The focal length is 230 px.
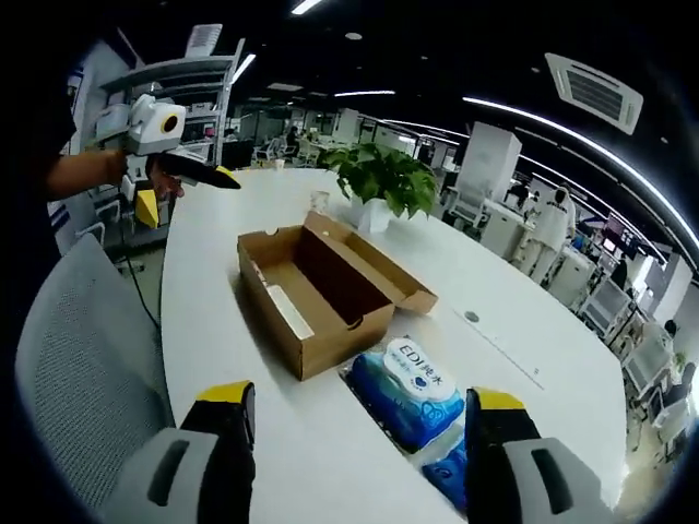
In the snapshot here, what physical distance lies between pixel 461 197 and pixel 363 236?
3.035m

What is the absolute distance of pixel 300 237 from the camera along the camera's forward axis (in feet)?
1.649

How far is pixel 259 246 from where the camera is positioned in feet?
1.457

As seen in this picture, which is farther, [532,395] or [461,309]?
[461,309]

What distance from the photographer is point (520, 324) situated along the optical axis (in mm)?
518

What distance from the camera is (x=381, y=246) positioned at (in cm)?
70.5

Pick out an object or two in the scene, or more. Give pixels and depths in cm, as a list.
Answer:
- white table (218, 252): 49.1 cm
- soft blue-and-white wet-wipe pack (410, 379): 25.3 cm

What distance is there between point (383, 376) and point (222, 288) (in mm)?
345

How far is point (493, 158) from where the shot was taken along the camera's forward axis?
416.0 cm

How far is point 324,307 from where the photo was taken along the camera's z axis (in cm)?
42.4

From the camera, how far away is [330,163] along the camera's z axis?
2.190 ft

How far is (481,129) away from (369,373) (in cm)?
607.8

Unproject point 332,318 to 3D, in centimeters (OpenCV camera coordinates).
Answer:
(-5.1, 6.6, 40.4)

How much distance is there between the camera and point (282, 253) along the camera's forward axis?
19.50 inches

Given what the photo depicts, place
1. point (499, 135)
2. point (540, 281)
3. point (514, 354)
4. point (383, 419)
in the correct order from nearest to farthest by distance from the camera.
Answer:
point (383, 419), point (514, 354), point (540, 281), point (499, 135)

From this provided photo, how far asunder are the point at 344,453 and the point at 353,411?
0.207 ft

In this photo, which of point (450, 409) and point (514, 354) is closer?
point (450, 409)

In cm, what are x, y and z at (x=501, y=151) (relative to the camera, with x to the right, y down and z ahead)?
(323.3, -300.6, 396.6)
